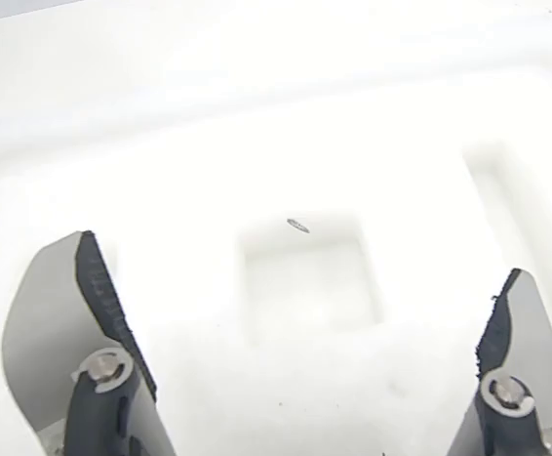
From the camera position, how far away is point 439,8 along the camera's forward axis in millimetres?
285

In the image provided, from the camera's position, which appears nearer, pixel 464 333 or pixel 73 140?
pixel 464 333

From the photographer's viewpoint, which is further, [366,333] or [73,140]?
[73,140]

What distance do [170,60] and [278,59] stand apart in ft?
0.219

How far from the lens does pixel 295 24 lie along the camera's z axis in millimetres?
295

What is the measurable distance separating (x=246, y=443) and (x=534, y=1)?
11.73 inches

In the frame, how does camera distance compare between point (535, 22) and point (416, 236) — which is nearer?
point (416, 236)

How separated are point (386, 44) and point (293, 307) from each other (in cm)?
18.1

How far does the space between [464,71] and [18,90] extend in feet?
0.869

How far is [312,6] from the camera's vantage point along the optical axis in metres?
0.302

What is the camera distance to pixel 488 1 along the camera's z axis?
0.283 m

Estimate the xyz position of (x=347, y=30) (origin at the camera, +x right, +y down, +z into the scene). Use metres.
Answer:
(0.043, -0.118, 0.284)

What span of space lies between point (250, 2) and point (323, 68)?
0.085m

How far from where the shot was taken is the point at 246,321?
0.521 ft

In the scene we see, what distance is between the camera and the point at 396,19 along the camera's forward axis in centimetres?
28.5

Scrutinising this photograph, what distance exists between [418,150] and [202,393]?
12.5 centimetres

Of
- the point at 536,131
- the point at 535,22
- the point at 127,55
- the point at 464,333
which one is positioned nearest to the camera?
the point at 464,333

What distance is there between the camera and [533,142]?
0.723 ft

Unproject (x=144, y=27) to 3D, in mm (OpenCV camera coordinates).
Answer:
(-85, -129, 315)

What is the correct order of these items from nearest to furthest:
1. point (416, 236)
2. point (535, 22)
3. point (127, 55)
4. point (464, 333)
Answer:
point (464, 333)
point (416, 236)
point (535, 22)
point (127, 55)

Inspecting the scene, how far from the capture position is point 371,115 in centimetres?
20.6

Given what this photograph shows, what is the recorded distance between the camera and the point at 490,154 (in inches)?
8.68

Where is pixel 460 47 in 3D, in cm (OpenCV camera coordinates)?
(10.5, -10.3, 26.4)
